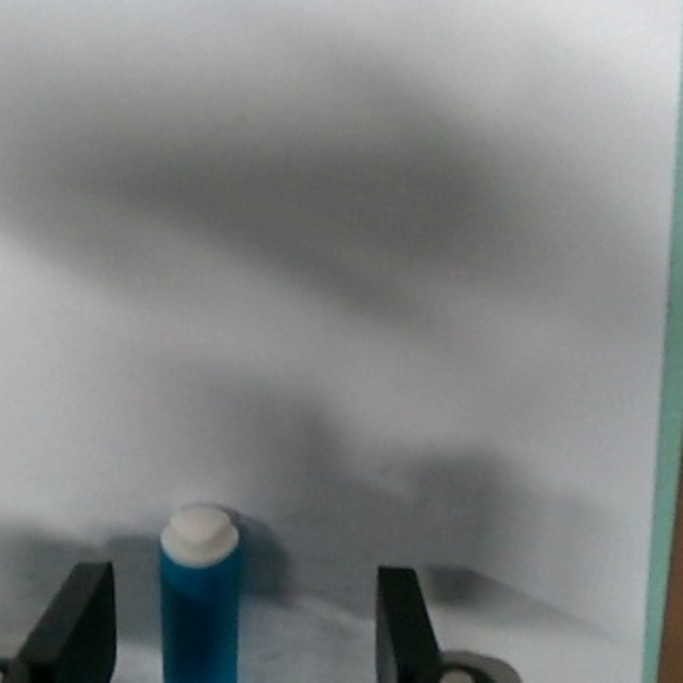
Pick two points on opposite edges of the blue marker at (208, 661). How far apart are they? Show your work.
True span ≈ 1.5 cm
Edge pixels: (163, 661), (237, 661)
Span in pixels = 237 − 163 = 74 px
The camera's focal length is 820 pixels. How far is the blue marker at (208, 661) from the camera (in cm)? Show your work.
Distance from the camera = focal length × true span / span in pixels = 820 × 1.5 / 74 = 16.6 cm
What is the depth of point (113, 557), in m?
0.171
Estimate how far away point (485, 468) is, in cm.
16.1
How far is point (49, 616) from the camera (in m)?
0.135
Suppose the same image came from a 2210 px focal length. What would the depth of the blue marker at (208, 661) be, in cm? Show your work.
Distance from the camera = focal length × true span / span in pixels = 2210 × 1.5 / 74 = 44.8 cm
